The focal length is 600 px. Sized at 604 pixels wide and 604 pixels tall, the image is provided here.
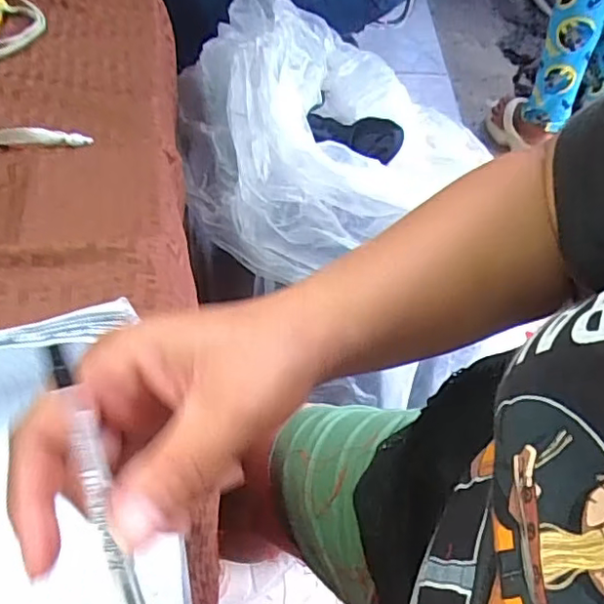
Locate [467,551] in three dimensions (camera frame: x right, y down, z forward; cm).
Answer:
(7.5, 11.4, 25.9)

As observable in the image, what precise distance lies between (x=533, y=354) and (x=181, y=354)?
0.422ft

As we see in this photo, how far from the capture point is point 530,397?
208 millimetres

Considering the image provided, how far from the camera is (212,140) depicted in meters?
0.744

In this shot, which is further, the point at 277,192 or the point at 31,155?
the point at 277,192

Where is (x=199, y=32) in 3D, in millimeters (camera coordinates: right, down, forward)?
(-153, -411, 982)

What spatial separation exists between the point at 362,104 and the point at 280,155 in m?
0.340

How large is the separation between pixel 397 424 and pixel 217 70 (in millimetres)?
506

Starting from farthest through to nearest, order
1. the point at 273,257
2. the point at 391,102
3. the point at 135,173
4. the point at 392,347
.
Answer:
1. the point at 391,102
2. the point at 273,257
3. the point at 135,173
4. the point at 392,347

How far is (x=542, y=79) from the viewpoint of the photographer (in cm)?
143.2

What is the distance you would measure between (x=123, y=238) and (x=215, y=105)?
40.4cm

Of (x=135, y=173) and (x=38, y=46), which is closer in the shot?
(x=135, y=173)

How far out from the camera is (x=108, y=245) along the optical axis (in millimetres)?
430

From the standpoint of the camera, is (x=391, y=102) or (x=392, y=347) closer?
(x=392, y=347)

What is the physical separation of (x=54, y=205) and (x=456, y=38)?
193.2cm

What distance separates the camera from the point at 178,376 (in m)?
0.206

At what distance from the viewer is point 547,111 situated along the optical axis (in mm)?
1497

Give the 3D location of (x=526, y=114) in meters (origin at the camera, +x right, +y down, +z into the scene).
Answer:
(0.578, -0.476, 1.532)

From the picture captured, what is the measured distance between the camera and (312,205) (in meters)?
0.628

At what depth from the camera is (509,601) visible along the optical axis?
0.200 meters

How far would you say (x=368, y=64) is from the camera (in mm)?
924

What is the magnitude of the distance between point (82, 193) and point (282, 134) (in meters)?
0.193

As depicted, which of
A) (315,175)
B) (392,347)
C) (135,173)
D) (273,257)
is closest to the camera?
(392,347)
